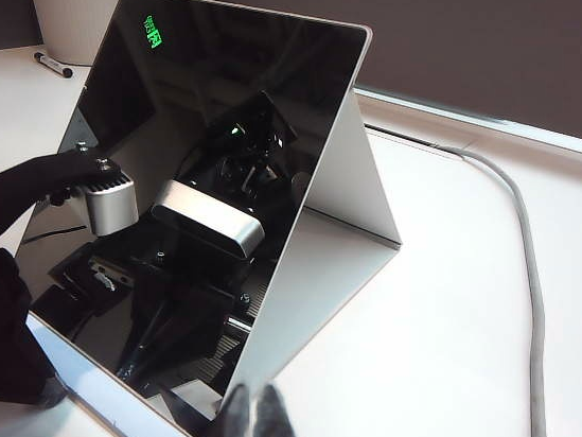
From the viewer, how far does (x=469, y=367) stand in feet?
0.991

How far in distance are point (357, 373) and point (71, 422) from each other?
0.522ft

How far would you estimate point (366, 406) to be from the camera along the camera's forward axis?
10.80 inches

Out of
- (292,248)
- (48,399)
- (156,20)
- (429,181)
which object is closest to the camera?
(48,399)

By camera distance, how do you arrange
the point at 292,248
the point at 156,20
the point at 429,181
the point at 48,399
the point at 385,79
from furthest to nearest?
1. the point at 385,79
2. the point at 429,181
3. the point at 292,248
4. the point at 156,20
5. the point at 48,399

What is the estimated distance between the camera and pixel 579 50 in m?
0.597

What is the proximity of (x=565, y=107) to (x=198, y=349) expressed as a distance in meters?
0.599

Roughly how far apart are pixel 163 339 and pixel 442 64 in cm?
61.7

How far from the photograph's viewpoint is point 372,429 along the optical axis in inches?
10.32

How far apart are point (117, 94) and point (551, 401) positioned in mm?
323

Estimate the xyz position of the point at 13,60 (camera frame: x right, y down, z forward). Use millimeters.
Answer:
(-517, -293, 903)

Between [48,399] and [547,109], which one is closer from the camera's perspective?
[48,399]

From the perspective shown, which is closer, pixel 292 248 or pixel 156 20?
pixel 156 20

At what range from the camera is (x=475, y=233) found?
44.3 cm

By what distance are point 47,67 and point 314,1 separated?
0.494 metres

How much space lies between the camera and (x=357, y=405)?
0.899 feet

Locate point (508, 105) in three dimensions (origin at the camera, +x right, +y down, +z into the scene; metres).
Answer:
(0.314, -0.163, 0.692)

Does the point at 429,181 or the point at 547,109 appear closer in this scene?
the point at 429,181

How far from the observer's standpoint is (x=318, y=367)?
29.7cm

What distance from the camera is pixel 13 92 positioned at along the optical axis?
73.9cm

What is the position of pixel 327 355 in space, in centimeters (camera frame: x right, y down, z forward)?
(2.3, 8.6, 30.6)

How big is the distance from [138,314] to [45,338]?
65 mm

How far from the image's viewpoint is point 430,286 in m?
0.371
